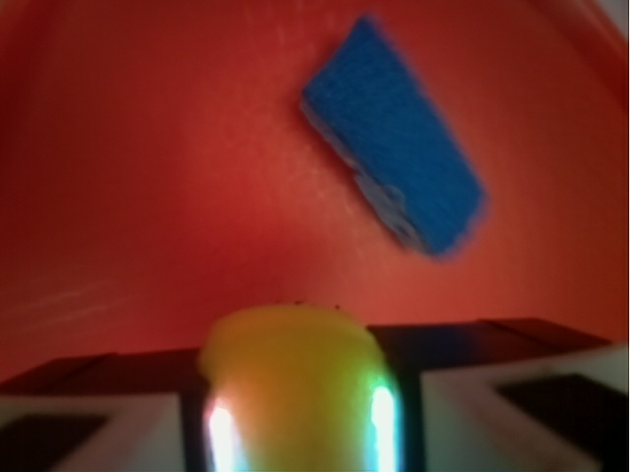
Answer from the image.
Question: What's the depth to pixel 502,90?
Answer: 11.6 centimeters

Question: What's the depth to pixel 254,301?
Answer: 12.4 centimeters

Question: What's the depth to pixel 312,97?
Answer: 10.7 centimeters

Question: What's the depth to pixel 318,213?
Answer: 12.0 centimeters

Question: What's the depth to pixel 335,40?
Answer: 10.8 centimeters

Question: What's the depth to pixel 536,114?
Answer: 11.9 centimeters

